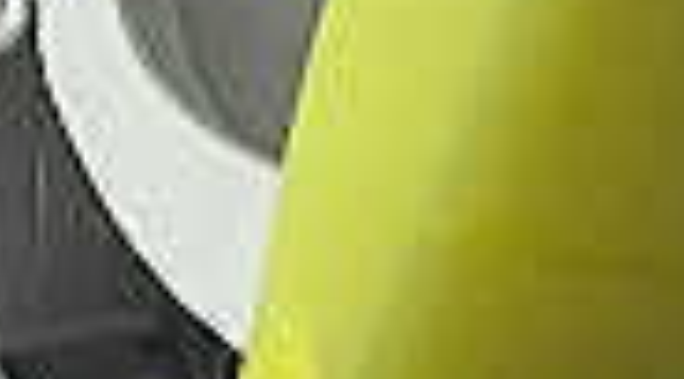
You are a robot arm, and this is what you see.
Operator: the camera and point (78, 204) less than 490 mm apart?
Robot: No
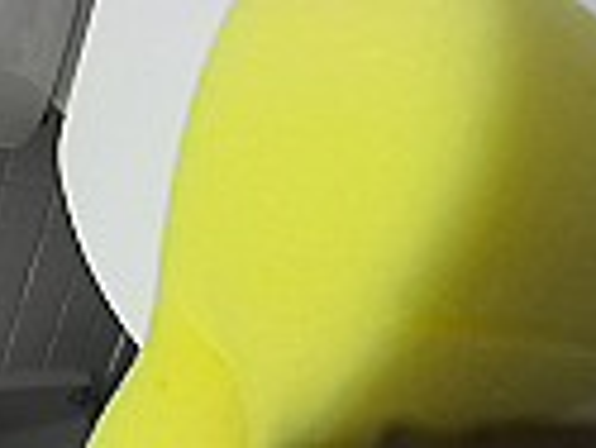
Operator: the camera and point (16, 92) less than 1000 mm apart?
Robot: Yes
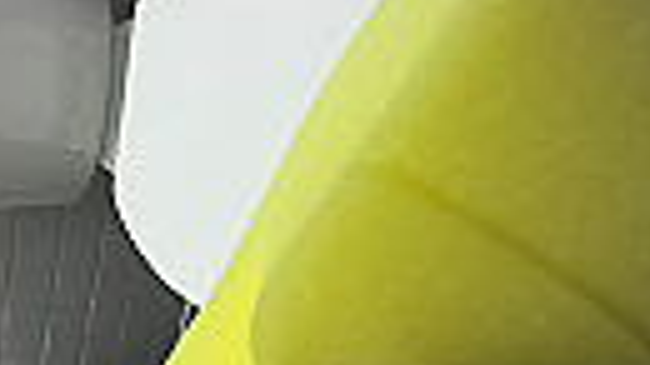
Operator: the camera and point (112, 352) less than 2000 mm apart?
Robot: Yes
